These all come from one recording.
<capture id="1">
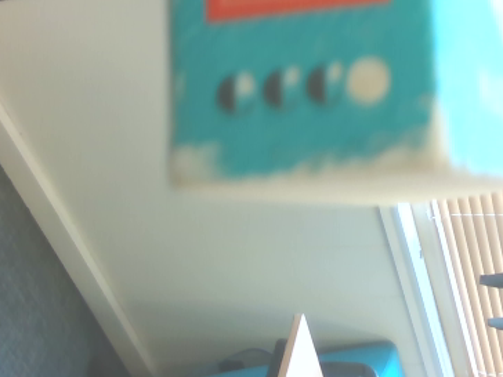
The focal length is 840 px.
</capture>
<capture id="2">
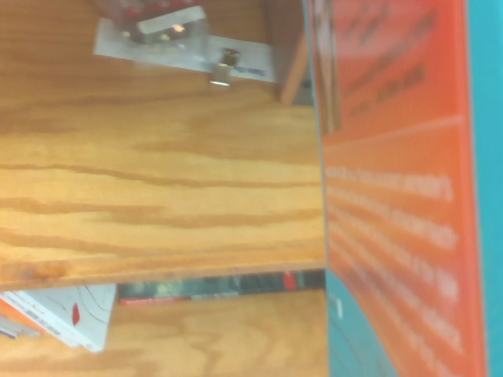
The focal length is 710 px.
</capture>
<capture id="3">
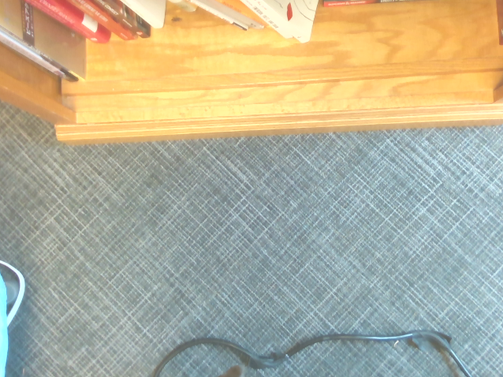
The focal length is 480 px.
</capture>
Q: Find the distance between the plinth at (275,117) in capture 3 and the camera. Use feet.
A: roughly 2.8 feet
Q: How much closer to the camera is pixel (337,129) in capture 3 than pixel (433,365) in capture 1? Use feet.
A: 2.8 feet
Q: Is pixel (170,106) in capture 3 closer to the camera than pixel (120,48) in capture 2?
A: nope
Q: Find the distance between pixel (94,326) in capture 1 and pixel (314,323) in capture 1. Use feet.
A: roughly 1.7 feet
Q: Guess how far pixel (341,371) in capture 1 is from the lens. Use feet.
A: roughly 3.8 feet
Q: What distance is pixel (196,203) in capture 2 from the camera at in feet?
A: roughly 2.1 feet
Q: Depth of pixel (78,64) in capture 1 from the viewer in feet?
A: roughly 5.0 feet
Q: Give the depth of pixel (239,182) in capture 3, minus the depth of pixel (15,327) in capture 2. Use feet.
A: 0.5 feet
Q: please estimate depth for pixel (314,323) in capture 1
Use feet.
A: roughly 5.9 feet
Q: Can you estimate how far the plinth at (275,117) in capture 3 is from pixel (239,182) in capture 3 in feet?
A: roughly 0.7 feet
